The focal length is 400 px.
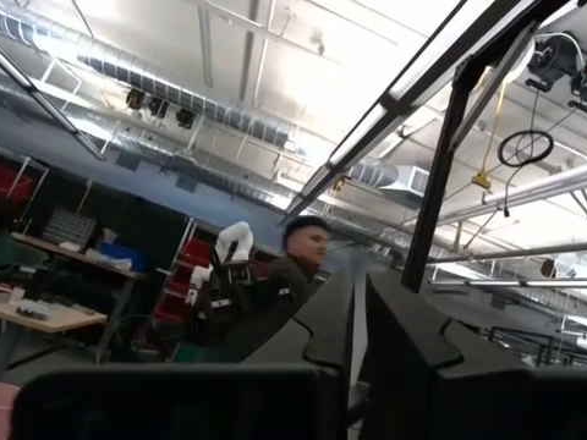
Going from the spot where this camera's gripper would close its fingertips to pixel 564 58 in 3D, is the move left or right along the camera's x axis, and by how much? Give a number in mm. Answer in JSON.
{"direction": "right", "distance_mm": 1488}

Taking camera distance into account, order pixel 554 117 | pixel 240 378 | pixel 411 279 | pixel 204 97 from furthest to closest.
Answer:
pixel 204 97, pixel 554 117, pixel 411 279, pixel 240 378

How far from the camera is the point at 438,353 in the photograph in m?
0.061

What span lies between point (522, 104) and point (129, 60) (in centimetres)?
327.6

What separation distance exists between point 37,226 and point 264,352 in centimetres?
431.0

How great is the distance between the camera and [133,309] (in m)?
3.660

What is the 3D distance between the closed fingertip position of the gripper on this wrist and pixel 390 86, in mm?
2118

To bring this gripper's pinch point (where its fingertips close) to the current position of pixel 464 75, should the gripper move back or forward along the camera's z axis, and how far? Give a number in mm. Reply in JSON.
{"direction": "forward", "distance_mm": 826}

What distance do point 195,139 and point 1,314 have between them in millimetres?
3095

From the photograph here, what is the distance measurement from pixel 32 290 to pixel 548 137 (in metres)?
3.280

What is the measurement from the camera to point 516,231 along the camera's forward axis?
443.3cm

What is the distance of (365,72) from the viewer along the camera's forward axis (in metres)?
2.827

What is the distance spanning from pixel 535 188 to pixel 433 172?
2925 mm

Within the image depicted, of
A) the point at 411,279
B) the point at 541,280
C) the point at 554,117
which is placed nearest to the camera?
the point at 411,279

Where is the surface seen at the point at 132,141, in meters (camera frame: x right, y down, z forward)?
(-1.758, -0.867, 4.530)

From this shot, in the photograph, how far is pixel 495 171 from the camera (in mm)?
3479

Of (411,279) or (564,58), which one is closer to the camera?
(411,279)

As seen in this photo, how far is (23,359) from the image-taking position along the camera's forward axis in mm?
3130

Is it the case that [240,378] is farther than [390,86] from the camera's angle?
No

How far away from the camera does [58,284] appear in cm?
230.8

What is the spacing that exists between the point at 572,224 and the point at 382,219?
211.8cm

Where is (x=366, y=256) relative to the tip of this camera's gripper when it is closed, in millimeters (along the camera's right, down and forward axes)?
(949, 458, 5072)

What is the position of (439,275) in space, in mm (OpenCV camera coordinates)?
(1905, 725, 4996)

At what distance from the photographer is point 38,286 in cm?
219.2

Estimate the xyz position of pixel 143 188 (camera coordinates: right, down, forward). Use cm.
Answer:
(-162.2, -33.9, 447.8)

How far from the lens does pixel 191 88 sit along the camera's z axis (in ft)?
12.226

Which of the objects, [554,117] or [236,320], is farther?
[554,117]
